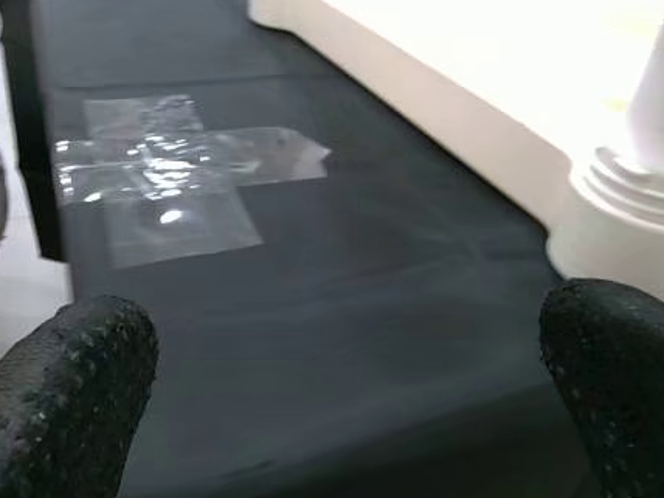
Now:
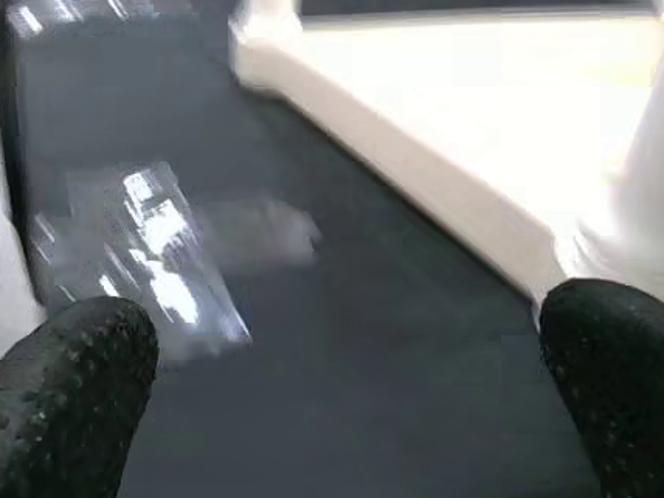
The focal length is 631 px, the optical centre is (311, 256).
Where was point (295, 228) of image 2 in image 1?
[308, 152]
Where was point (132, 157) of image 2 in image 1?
[148, 84]
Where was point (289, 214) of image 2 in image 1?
[302, 140]
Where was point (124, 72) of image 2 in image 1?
[139, 6]
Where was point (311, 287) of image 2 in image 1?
[323, 204]
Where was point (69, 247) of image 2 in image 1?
[87, 168]
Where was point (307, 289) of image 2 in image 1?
[320, 205]
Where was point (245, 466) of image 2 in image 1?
[260, 352]
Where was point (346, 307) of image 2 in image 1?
[357, 222]
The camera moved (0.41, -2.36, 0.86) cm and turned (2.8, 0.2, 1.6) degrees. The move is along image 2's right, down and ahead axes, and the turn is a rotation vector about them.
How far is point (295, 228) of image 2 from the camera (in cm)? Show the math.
Match in image 1: (308, 152)
Lens distortion: small
Without the rotation = (308, 152) rotated by (-2.8, -0.2, -1.6) degrees = (303, 184)
Shift in y = 184 - 228 = -44 px
Pixels from centre = 184 - 256 = -72 px
Depth = (focal length × move down - pixels from centre × move ahead) / shift = (631 × (-2.36) - (-72) × 0.86) / (-44) = (-1489.16 - (-61.92)) / (-44) = -1427.24 / (-44) = 32.4 cm
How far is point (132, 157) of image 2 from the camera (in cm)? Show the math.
Match in image 1: (148, 84)
Lens distortion: small
Without the rotation = (148, 84) rotated by (-2.8, -0.2, -1.6) degrees = (143, 121)
Shift in y = 121 - 157 = -36 px
Pixels from centre = 121 - 256 = -135 px
Depth = (focal length × move down - pixels from centre × move ahead) / shift = (631 × (-2.36) - (-135) × 0.86) / (-36) = (-1489.16 - (-116.1)) / (-36) = -1373.06 / (-36) = 38.1 cm
